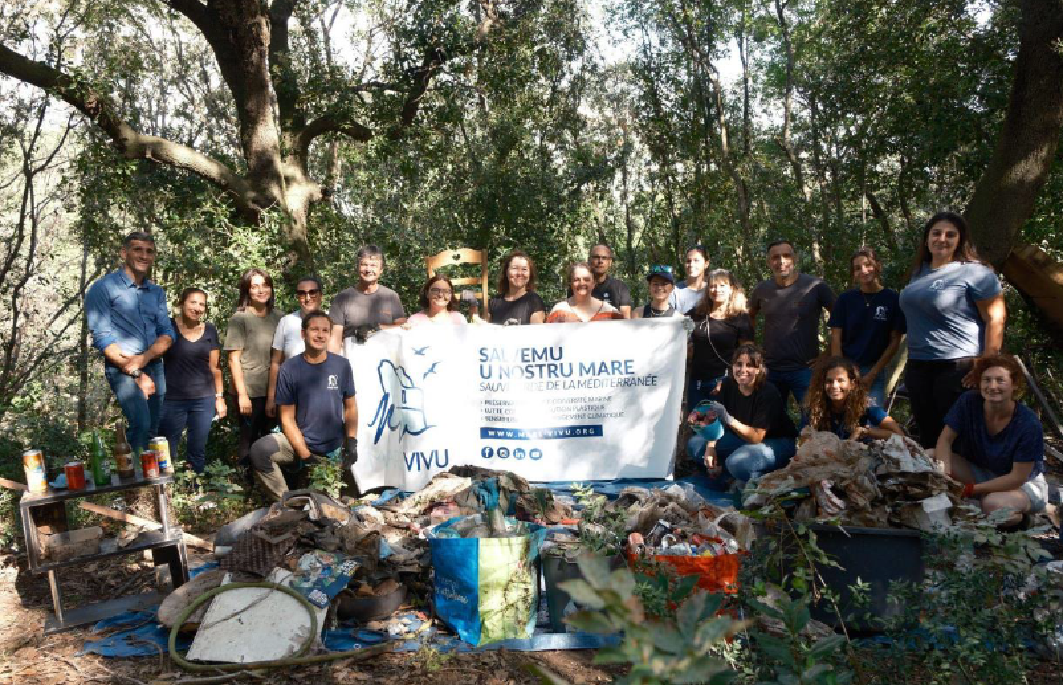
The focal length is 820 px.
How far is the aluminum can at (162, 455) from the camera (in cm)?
454.3
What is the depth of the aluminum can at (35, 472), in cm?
433.2
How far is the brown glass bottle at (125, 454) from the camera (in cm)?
457.4
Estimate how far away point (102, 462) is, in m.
4.46
